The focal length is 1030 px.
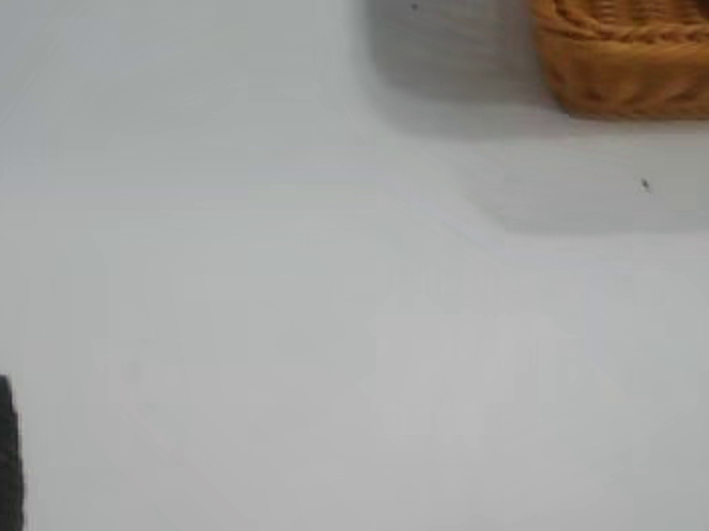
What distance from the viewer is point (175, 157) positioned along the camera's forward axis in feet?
1.36

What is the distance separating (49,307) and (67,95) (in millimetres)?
101

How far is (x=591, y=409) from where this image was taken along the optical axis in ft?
1.19

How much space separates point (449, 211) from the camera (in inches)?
16.01

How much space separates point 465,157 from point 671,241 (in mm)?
88

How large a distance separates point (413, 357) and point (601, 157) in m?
0.12

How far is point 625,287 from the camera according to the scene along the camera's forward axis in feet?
1.28

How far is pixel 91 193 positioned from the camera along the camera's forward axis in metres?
0.41

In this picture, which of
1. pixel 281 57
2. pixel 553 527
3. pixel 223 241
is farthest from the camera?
pixel 281 57

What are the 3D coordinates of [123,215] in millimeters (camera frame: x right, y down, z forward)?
(-89, -19, 400)

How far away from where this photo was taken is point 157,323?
375 mm

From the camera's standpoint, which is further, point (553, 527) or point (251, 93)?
point (251, 93)

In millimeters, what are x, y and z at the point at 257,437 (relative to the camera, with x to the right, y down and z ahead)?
(-33, 58, 353)

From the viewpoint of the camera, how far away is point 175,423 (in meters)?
0.35

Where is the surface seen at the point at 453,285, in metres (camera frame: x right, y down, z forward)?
(0.037, 0.007, 0.389)

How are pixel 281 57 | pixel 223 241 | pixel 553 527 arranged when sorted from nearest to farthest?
1. pixel 553 527
2. pixel 223 241
3. pixel 281 57

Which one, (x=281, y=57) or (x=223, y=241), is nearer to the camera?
(x=223, y=241)

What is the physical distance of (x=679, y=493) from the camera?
0.35m

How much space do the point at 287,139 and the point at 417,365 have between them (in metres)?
0.11

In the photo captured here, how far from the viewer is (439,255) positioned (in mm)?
396

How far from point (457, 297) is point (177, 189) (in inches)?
4.64

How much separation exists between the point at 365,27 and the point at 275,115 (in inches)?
2.60
